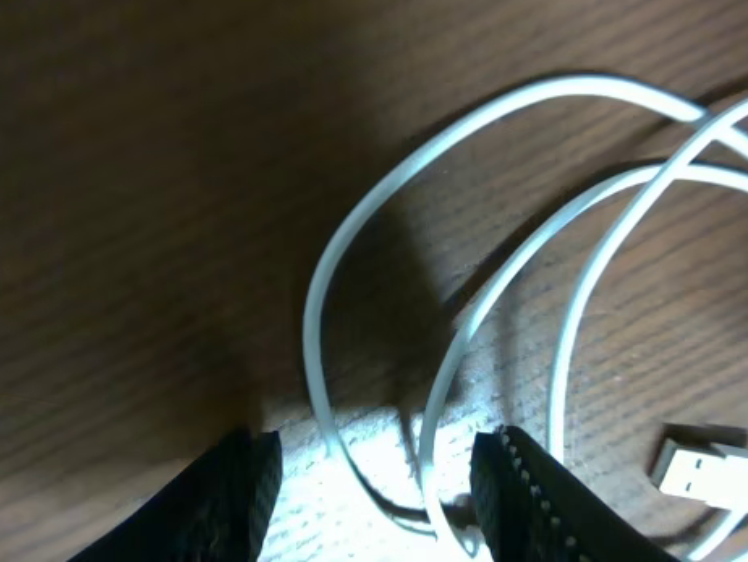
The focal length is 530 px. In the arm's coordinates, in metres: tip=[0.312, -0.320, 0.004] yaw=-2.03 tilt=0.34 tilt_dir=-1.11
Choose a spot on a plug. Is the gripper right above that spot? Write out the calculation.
Plug: pixel (724, 475)
Spot straight below the gripper: (363, 431)
Offset right in the picture ≈ 0.083 m
Offset up in the picture ≈ -0.016 m
Picture right, in the arm's axes = (cos(yaw), sin(yaw)) = (cos(-2.03), sin(-2.03)) = (-0.443, -0.896)
Picture up, in the arm's axes = (-sin(yaw), cos(yaw)) = (0.896, -0.443)
Move = offset right × picture right + offset up × picture up = 0.083 × (-0.443, -0.896) + (-0.016) × (0.896, -0.443) = (-0.051, -0.067) m
Goal = tip + move = (0.312, -0.320) + (-0.051, -0.067) = (0.261, -0.387) m
Length of the move = √((-0.051)² + (-0.067)²) = 0.084 m
Lined up (within 0.02 m)? 0.084 ≥ 0.02, so no
